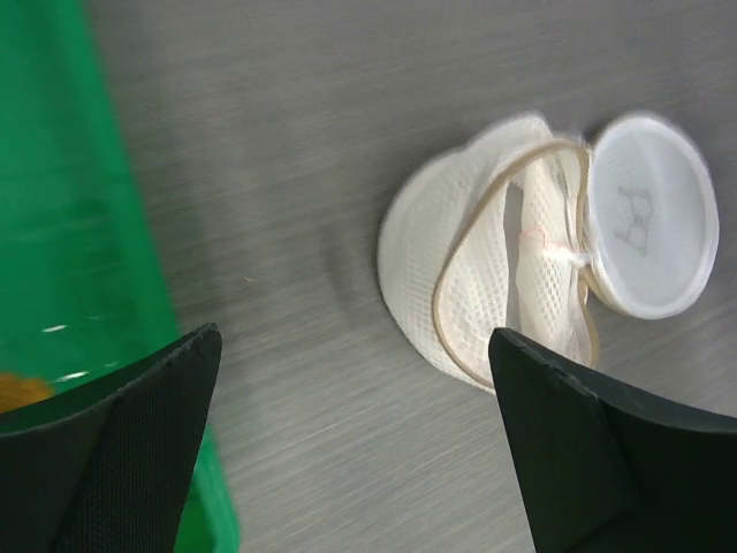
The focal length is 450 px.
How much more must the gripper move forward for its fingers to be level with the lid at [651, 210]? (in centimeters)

19.8

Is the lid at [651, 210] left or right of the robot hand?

right

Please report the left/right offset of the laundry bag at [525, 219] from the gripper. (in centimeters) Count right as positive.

10.5

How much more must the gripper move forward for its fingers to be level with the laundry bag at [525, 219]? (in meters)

0.133

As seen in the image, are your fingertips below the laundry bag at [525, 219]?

yes

